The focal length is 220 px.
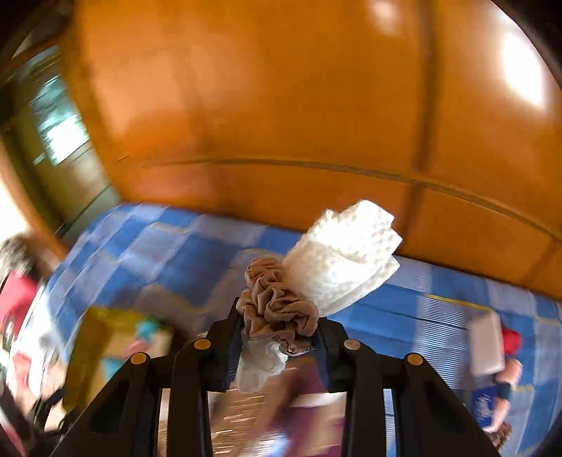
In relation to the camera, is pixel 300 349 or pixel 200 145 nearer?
pixel 300 349

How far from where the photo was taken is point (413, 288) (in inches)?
12.06

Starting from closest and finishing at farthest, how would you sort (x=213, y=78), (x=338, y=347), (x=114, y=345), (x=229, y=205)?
(x=338, y=347) < (x=213, y=78) < (x=114, y=345) < (x=229, y=205)

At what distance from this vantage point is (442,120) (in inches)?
7.03

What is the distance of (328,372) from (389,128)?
291 millimetres

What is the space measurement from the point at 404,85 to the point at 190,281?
1.581 ft

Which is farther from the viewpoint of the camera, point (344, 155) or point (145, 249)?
point (145, 249)

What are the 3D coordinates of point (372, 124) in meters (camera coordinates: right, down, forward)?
(0.129, -0.162, 0.237)

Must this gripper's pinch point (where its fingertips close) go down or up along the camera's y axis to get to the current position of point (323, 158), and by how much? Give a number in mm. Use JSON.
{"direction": "up", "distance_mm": 172}

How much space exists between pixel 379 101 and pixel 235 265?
1.207 ft

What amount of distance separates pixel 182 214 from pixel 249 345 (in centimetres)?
55.3

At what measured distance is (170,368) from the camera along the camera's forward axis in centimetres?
6.4

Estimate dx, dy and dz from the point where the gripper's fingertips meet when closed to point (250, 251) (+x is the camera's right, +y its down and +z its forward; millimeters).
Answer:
(-51, -24, 298)

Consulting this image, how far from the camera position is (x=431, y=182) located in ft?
0.823

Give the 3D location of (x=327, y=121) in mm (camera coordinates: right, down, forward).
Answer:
(73, -174, 263)

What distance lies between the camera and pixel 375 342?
0.266 metres

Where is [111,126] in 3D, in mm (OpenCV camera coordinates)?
(-506, -367, 444)

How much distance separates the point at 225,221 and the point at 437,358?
512mm

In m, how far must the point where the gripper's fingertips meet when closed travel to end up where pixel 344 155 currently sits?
0.257

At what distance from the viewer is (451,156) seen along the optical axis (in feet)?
0.675

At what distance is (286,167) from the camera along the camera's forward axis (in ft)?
1.161

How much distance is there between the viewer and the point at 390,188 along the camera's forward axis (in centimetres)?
29.4

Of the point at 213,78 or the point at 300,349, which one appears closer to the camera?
the point at 300,349

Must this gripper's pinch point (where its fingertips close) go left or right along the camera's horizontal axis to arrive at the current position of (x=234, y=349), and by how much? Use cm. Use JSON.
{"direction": "left", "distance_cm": 1.8}

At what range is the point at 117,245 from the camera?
0.560 metres

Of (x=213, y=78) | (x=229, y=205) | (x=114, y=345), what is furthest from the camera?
(x=229, y=205)

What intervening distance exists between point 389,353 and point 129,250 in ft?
2.185
